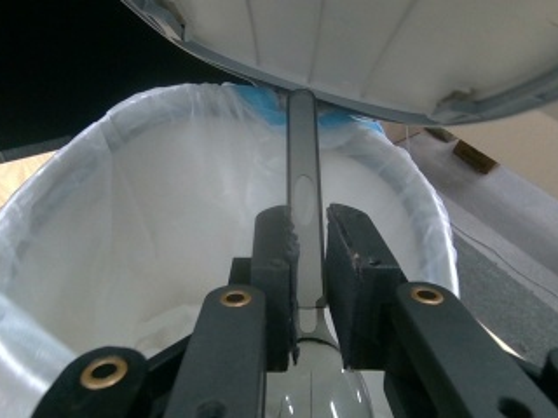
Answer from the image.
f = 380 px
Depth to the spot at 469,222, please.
approximately 1.652m
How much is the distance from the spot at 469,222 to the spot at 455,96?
approximately 1.644m
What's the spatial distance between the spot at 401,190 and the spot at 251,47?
approximately 0.122m
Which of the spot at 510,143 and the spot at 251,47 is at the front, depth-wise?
the spot at 251,47
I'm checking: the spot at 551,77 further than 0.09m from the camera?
yes
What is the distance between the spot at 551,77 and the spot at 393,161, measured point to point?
approximately 0.107m
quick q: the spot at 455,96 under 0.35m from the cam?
yes
